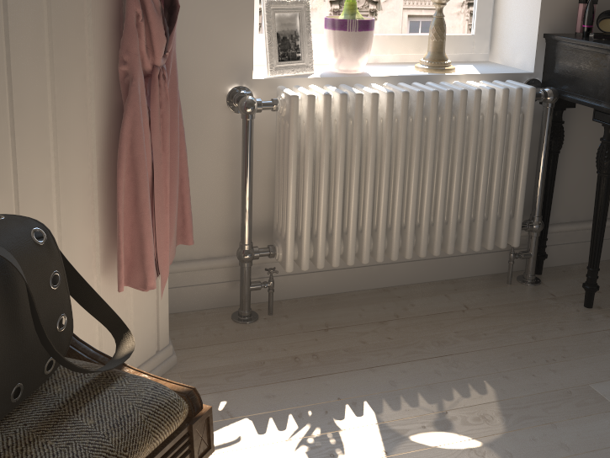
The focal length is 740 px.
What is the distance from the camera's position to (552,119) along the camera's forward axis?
2404 mm

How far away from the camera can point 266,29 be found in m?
2.08

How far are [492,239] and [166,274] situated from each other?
1086mm

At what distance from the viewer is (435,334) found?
2.18m

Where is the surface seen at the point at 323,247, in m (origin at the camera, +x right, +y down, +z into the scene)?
(0.05, 0.05, 2.16)

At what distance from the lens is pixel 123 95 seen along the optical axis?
1.55 m

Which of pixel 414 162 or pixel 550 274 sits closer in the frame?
pixel 414 162

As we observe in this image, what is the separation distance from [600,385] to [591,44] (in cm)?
96

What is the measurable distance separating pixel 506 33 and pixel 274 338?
1.30m

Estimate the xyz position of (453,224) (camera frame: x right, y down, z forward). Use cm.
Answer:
(45, -2, 228)

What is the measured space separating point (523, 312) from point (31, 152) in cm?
156

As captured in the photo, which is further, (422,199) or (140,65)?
(422,199)

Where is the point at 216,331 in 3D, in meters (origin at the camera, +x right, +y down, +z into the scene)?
(-0.25, 0.29, 2.16)

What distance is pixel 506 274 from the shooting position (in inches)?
102

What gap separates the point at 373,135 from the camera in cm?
209

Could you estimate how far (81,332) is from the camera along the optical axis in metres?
1.64

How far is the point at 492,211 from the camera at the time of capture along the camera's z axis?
232 cm

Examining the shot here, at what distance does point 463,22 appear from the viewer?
252cm

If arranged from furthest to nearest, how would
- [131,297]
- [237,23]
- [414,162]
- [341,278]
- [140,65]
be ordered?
1. [341,278]
2. [414,162]
3. [237,23]
4. [131,297]
5. [140,65]

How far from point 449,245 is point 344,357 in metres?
0.52

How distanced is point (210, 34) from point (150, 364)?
2.89 feet

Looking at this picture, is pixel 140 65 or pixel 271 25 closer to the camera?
pixel 140 65

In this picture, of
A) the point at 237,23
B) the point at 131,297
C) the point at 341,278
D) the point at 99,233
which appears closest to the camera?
the point at 99,233
